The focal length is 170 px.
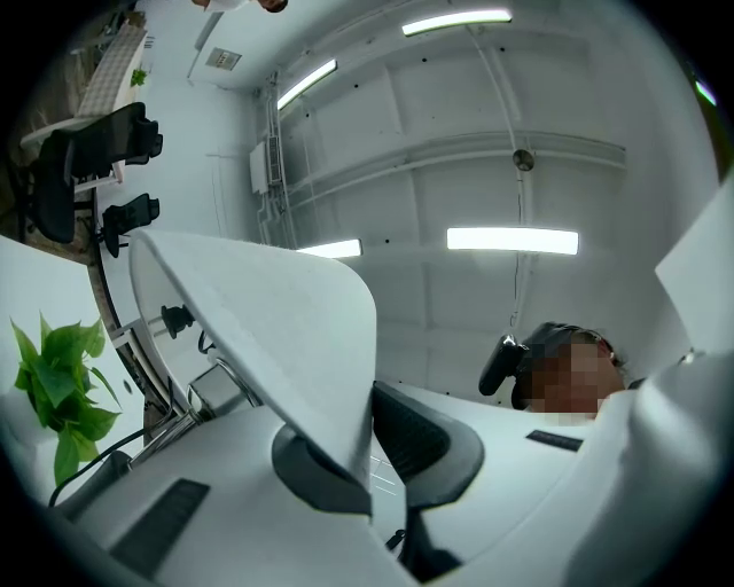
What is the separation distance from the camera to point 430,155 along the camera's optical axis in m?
1.814

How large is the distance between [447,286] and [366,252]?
1430 millimetres

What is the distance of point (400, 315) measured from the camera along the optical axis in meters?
3.077

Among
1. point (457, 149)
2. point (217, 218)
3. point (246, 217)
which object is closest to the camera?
point (457, 149)

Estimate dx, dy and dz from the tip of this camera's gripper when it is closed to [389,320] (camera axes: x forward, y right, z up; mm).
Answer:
(3134, 348, -419)

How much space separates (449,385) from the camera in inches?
123.22

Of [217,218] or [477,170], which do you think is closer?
[477,170]

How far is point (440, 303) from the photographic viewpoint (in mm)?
2647

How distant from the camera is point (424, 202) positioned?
84.61 inches

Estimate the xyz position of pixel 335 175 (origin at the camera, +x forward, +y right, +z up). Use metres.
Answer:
(2.469, -0.569, 1.947)

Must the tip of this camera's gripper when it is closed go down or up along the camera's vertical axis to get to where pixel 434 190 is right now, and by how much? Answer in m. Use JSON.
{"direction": "up", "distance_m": 1.450}

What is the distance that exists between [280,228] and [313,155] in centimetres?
145.8

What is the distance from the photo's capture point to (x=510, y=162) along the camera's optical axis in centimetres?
143.0

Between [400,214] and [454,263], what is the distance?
1045 mm

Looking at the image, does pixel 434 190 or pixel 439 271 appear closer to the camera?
pixel 434 190

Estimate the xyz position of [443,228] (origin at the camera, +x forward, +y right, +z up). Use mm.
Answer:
(2176, 988, 911)

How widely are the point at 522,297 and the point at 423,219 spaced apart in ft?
5.797

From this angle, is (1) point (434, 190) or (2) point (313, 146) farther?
(2) point (313, 146)

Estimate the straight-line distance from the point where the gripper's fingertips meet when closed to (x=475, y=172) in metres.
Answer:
2.581

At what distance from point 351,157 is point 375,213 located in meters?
0.960

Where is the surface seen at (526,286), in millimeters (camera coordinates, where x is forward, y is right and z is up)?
(1876, 2108, 129)

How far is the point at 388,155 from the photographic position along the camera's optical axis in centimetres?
198.5

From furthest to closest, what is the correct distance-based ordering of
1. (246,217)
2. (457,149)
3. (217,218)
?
(246,217), (217,218), (457,149)

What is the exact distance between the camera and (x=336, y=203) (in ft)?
9.107

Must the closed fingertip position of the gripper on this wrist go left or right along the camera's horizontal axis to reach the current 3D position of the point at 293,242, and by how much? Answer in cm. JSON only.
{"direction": "left", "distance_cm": 141.7}

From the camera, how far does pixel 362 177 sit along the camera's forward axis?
230.4 cm

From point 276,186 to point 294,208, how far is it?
0.549m
